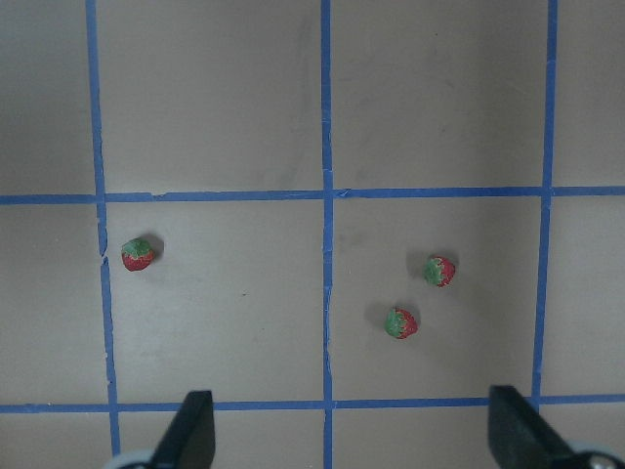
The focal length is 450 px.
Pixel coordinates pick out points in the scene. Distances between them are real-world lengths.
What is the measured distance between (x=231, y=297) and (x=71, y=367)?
199 mm

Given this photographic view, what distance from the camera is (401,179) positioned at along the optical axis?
0.490 meters

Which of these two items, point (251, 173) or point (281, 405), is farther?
point (281, 405)

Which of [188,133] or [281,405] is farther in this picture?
[281,405]

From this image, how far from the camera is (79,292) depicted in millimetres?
500

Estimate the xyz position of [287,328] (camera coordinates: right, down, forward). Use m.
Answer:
(-0.029, 0.104, 0.509)

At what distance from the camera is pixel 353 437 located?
525 millimetres

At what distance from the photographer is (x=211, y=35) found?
469 millimetres

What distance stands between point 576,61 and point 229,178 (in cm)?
38.9

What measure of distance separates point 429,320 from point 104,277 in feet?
1.195

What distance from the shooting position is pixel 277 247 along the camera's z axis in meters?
0.497

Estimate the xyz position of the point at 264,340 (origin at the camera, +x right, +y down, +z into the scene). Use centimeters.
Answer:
(-5.6, 11.7, 51.0)

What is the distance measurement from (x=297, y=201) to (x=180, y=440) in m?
0.386

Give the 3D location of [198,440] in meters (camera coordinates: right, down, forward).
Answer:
(-0.033, 0.058, 0.128)

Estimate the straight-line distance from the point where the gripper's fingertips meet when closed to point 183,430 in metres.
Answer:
0.062

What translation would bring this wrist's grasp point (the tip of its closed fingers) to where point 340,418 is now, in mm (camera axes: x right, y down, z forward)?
(18, 153, 362)

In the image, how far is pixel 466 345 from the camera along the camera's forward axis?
51.4cm

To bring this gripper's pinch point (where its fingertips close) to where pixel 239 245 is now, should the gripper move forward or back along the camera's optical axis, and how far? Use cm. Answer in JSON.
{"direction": "forward", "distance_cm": 33.6}

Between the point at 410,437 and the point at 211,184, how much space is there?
0.367 meters

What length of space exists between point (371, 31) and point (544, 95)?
19.6 centimetres

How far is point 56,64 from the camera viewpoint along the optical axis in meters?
0.471

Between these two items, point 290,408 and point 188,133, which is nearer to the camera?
point 188,133

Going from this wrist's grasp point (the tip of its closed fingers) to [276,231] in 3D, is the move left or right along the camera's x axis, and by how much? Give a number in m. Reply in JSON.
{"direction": "left", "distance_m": 0.053}

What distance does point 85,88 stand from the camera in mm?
474

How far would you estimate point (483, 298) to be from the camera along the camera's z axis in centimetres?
50.8
